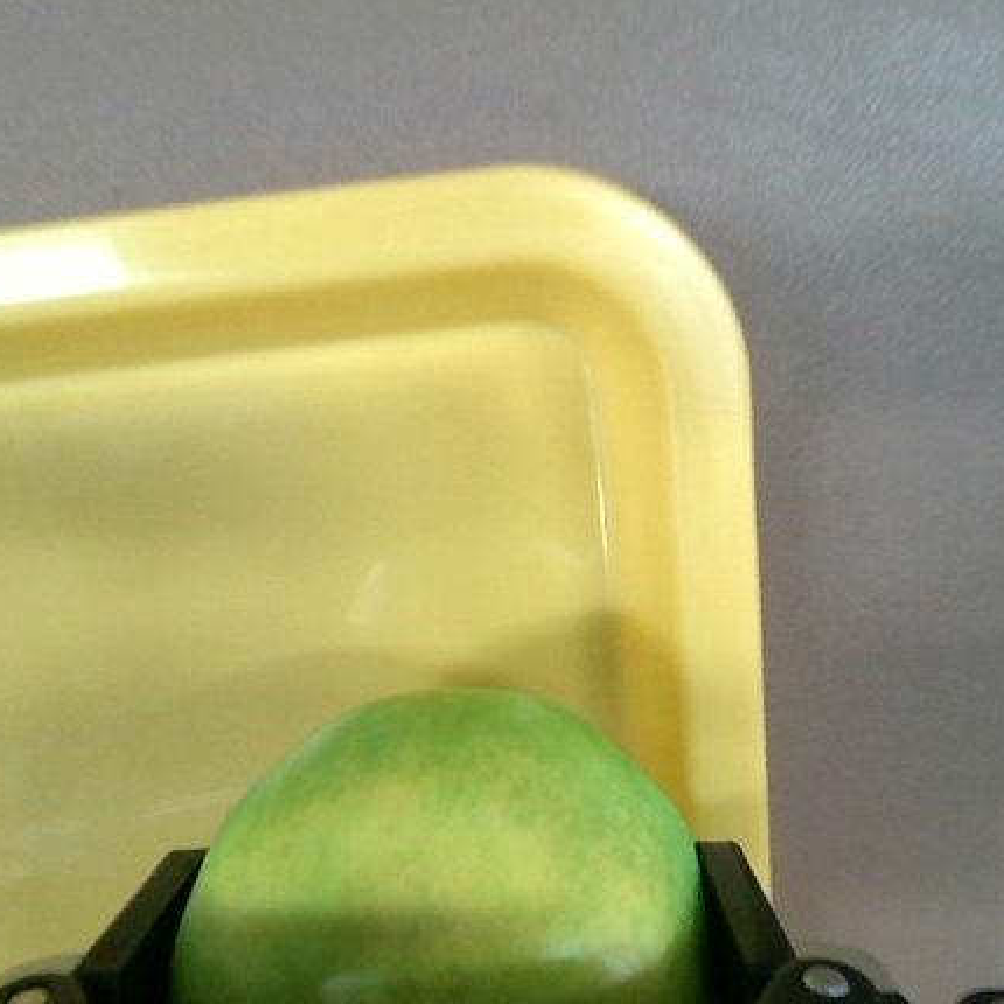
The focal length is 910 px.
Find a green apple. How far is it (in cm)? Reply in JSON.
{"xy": [449, 904], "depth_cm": 11.2}
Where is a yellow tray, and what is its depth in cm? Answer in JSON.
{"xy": [143, 491], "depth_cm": 17.3}
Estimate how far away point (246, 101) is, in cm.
15.9
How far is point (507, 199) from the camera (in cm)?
13.1
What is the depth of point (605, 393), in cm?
15.6
